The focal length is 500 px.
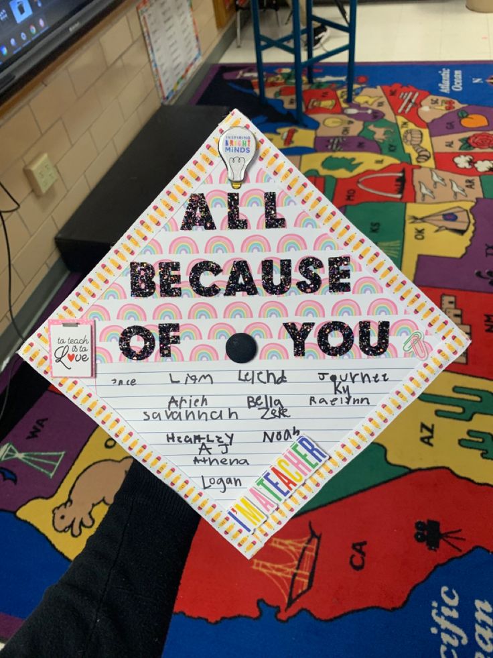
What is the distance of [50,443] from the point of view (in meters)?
1.39

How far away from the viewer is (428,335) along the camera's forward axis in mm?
547

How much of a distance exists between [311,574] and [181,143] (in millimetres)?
1602

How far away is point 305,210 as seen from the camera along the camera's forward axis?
1.72ft

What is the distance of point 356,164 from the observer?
2.12 meters

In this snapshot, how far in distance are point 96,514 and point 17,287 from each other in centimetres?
78

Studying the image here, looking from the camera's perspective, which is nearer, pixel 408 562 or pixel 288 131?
pixel 408 562

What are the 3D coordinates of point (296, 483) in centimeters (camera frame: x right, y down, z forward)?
(6, 18, 59)

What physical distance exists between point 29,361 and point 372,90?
2511mm

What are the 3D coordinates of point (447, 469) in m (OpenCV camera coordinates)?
(0.51, 0.35, 1.25)

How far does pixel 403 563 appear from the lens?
1124mm

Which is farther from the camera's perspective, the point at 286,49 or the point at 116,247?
the point at 286,49

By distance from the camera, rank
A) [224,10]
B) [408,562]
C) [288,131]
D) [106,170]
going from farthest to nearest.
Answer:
[224,10] → [288,131] → [106,170] → [408,562]

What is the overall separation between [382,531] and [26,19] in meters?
1.44

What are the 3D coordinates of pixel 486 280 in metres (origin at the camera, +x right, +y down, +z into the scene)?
(0.79, -0.16, 1.63)

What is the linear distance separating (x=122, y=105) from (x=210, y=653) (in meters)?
1.95

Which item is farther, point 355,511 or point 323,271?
point 355,511

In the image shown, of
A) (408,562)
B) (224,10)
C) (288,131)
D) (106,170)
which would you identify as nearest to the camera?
(408,562)

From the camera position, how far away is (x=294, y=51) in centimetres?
218

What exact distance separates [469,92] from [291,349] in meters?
2.45

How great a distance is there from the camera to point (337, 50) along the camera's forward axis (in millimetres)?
2375

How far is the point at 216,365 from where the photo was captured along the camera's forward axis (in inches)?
22.5

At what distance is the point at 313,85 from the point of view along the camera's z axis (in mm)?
2684
